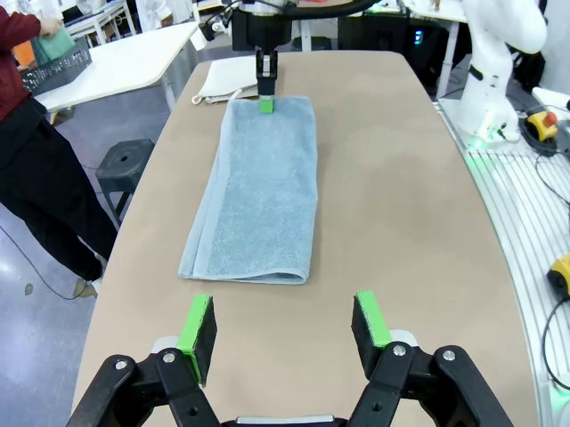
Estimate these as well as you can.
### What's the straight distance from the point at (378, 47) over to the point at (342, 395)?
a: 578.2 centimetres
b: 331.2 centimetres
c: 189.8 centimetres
c

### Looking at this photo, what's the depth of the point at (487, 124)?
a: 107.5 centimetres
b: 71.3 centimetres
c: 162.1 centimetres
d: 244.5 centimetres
b

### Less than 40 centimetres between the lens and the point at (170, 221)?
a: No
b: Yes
a

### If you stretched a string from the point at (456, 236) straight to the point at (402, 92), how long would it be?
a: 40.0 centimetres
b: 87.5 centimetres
a

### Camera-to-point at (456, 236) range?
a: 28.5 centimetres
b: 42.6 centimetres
b

